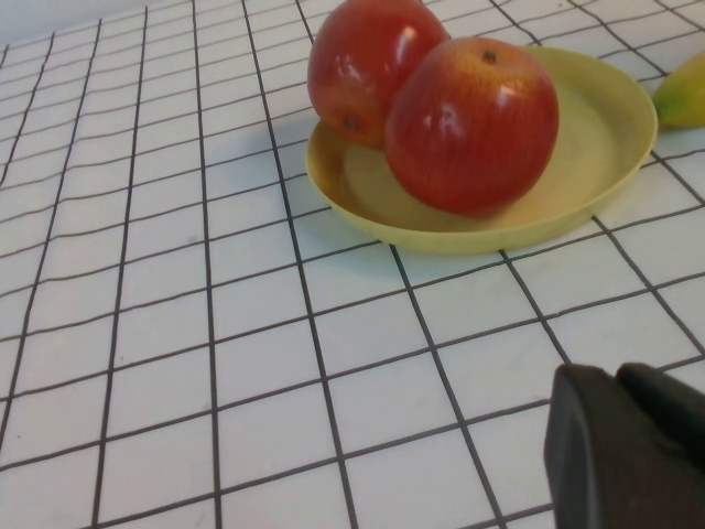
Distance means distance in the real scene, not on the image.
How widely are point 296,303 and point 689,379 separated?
169 mm

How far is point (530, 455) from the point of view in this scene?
241mm

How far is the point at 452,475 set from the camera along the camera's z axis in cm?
24.1

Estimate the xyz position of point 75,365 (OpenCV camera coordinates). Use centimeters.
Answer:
(-13.0, 4.4, 31.9)

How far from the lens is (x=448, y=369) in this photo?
275mm

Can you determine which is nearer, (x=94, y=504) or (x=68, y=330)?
(x=94, y=504)

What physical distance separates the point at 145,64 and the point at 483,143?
1.233 feet

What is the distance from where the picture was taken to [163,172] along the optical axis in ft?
1.416

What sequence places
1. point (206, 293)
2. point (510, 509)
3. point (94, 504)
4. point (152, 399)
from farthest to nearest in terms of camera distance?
point (206, 293)
point (152, 399)
point (94, 504)
point (510, 509)

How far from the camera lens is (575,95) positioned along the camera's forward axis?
1.275 ft

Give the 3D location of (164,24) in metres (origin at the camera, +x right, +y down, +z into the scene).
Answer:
(-0.170, -0.230, 0.619)

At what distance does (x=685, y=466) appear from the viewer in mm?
79

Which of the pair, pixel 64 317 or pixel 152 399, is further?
pixel 64 317

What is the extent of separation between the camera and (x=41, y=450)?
0.939ft

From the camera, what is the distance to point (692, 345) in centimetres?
26.2

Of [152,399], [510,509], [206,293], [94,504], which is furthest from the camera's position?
[206,293]

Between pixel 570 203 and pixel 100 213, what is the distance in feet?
0.899

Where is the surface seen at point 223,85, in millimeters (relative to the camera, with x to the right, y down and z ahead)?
(-95, -143, 507)

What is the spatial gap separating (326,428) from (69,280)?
18.6 cm

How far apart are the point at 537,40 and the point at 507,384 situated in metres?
0.291

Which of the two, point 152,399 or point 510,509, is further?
point 152,399

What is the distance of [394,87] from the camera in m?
0.333

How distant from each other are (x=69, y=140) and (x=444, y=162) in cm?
31.6
